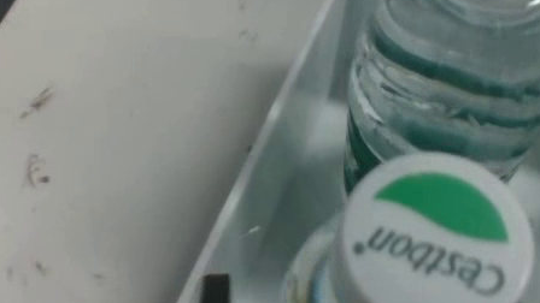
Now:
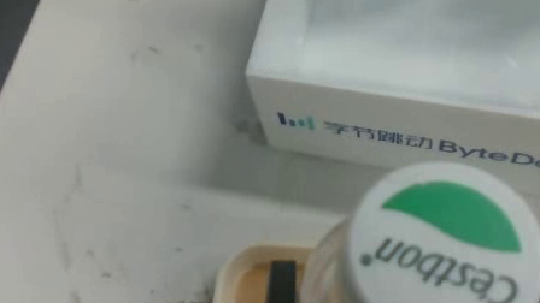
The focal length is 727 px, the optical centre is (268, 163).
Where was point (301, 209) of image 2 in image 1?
out of view
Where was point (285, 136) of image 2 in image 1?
out of view
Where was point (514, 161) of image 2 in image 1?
out of view
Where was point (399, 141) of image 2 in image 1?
out of view
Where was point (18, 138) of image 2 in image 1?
out of view
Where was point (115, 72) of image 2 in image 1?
out of view
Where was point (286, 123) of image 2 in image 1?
out of view
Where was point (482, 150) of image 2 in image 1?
out of view
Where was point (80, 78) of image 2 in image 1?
out of view
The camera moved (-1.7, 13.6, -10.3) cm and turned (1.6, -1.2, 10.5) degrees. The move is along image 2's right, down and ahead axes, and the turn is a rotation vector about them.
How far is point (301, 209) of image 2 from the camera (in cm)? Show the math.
In image 1: out of view, so can't triangulate
Estimated depth ≈ 36.9 cm
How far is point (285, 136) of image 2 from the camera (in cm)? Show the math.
In image 1: out of view, so can't triangulate
Estimated depth ≈ 36.4 cm
